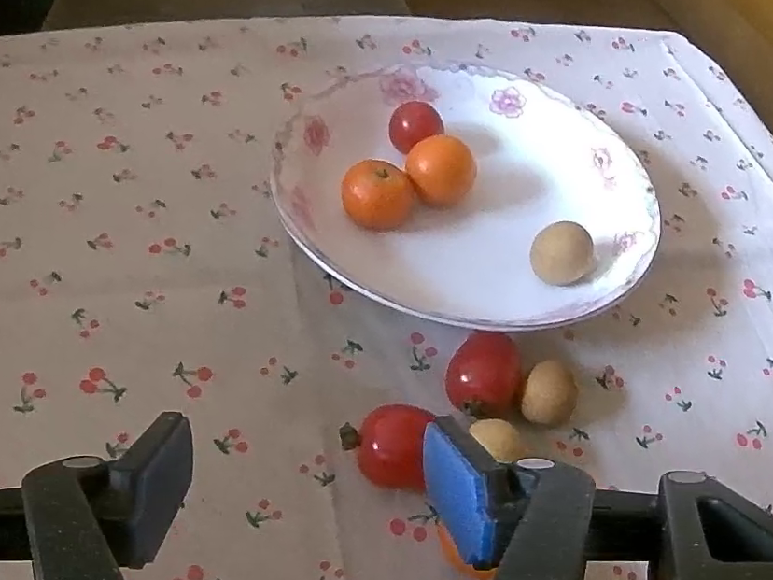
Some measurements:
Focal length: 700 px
Trimming the image from the bottom edge upward, which of the orange near 373,189 or the small tan fruit near 550,390 stays visible longer?
Answer: The orange
Sweeping your eyes across this photo in one direction, from which side, left or right, should you start so that the small tan fruit near 550,390 is seen before the orange near 373,189?
Answer: Right
From the viewpoint of someone facing the lens, which side is the small tan fruit near 550,390 on when compared to the orange near 373,189, right or left?
Answer: Left
